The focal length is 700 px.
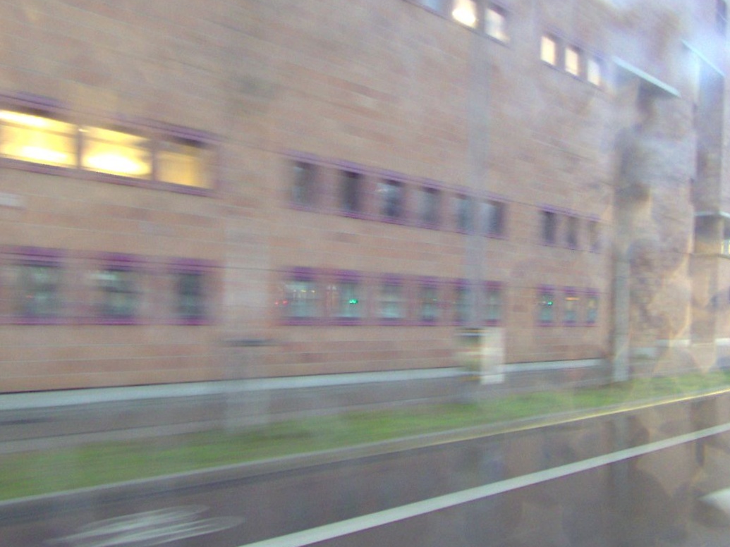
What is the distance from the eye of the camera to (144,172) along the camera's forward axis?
10.5 meters

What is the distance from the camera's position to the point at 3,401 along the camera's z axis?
28.8ft

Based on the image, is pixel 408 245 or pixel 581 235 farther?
pixel 581 235

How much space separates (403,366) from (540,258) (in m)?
5.63

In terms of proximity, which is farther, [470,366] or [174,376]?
[470,366]

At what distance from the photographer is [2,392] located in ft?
28.8

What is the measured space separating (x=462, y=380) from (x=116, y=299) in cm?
576

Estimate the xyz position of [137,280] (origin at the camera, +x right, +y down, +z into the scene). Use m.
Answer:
(-3.49, 0.09, 10.46)

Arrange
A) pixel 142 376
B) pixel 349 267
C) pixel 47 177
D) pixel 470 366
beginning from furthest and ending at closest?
pixel 349 267
pixel 470 366
pixel 142 376
pixel 47 177

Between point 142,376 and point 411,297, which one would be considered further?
point 411,297

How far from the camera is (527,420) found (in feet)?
34.6

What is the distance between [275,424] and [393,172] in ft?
23.0

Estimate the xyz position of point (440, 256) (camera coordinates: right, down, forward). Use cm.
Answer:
(159, -33, 1545)

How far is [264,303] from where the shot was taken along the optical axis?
11977mm

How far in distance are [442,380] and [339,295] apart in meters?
3.25

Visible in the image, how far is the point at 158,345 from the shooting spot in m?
10.5

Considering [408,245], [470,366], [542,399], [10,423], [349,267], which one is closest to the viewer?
[10,423]

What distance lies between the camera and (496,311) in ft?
57.0

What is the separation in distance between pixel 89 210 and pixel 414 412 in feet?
18.1

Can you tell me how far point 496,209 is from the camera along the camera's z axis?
17586 millimetres

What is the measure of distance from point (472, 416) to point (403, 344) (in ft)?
14.2

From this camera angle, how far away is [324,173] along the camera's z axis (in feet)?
42.8

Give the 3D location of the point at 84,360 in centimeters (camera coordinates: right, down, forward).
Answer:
(-401, 119, 959)
